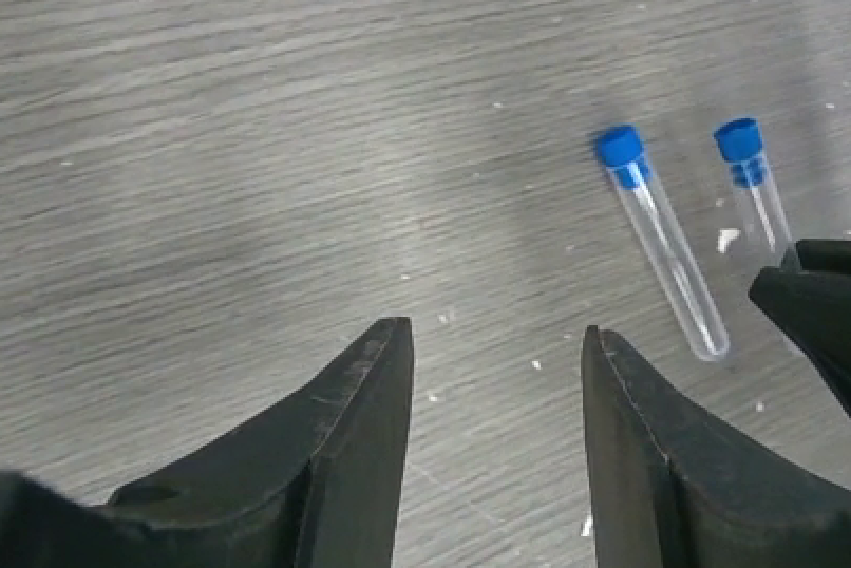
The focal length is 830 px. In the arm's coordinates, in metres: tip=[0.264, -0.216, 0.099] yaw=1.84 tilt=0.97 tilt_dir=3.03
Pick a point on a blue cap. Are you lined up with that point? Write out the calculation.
Blue cap: pixel (619, 146)
Going straight down, the gripper lands at: (348, 302)
Offset right in the image ≈ 0.079 m
Offset up in the image ≈ 0.045 m
Image right, in the arm's axes = (cos(yaw), sin(yaw)) = (cos(1.84), sin(1.84)) = (-0.266, 0.964)
Image up, in the arm's axes = (-sin(yaw), cos(yaw)) = (-0.964, -0.266)
Move = offset right · image right + offset up · image up = 0.079 · (-0.266, 0.964) + 0.045 · (-0.964, -0.266) = (-0.064, 0.064) m
Target = tip + move = (0.264, -0.216) + (-0.064, 0.064) = (0.200, -0.152) m
Length of the move = √((-0.064)² + 0.064²) = 0.091 m
Lined up (within 0.02 m)? 0.091 ≥ 0.02, so no
